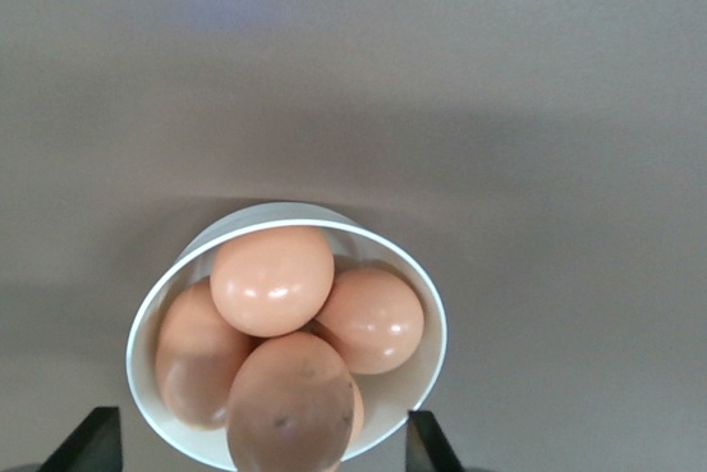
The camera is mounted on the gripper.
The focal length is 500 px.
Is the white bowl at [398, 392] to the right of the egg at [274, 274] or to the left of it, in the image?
right
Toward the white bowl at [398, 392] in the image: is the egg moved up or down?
down
